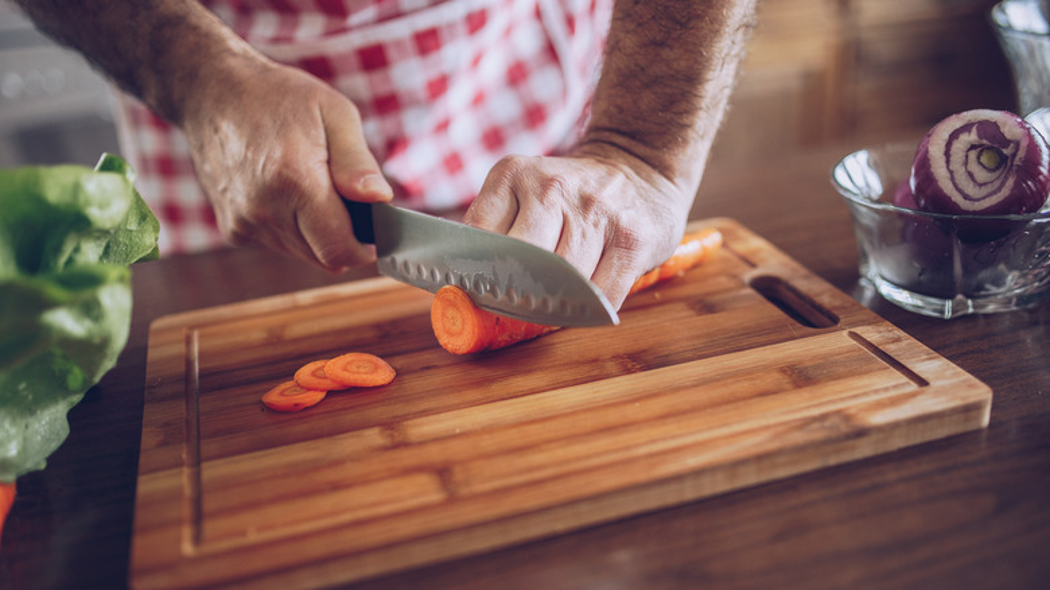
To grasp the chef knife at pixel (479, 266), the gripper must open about 3.8 cm.
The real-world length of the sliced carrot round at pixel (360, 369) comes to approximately 3.9 cm.
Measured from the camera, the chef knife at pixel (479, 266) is 61.7 cm away.
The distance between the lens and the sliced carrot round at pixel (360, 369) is 61.6 cm.
